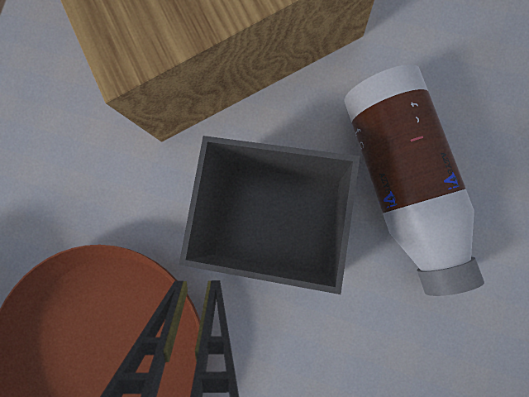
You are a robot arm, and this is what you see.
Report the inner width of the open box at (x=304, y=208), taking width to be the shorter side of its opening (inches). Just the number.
2.4
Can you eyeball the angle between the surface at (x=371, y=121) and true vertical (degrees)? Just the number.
42
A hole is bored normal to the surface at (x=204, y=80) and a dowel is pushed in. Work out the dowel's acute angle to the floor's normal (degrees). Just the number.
90
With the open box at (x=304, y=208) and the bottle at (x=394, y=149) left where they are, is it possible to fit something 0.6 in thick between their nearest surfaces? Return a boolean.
False
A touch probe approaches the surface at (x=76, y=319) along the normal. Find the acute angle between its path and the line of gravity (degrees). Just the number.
0
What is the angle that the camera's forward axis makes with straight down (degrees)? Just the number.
9
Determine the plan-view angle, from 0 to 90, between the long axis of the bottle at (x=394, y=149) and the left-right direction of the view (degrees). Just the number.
74
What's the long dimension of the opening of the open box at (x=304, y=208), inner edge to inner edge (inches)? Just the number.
2.9
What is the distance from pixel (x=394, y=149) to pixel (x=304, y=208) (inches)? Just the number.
2.6
